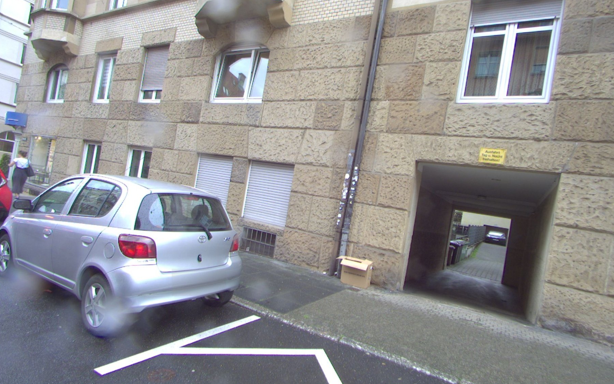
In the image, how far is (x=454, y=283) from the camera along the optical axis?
35.3 feet

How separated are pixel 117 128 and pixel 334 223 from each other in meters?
8.78

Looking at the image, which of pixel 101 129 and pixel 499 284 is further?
pixel 499 284

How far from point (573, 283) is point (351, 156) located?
4.05 meters

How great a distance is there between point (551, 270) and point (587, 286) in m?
0.47

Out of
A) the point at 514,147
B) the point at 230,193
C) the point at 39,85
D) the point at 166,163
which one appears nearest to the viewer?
the point at 514,147

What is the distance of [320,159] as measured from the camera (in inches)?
284

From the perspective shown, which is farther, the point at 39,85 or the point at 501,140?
the point at 39,85

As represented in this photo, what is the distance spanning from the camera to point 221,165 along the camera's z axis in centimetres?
894

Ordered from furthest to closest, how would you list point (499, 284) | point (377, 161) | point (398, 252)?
1. point (499, 284)
2. point (377, 161)
3. point (398, 252)

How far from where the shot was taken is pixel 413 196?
633 centimetres

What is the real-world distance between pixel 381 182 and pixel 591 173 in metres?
3.16

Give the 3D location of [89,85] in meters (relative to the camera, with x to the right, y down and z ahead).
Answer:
(-8.10, -3.80, 12.75)

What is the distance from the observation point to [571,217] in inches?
192

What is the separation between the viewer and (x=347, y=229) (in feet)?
21.7

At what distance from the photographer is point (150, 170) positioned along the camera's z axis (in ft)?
33.8

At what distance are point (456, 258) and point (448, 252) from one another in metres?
1.90

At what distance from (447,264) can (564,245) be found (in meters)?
10.7

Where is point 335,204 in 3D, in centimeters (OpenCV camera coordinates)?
(58, 25, 692)

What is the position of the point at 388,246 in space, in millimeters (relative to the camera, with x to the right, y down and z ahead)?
(1532, 990, 6248)

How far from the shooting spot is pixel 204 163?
9330mm

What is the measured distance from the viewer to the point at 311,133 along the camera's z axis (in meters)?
7.41

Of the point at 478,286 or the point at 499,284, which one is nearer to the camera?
the point at 478,286
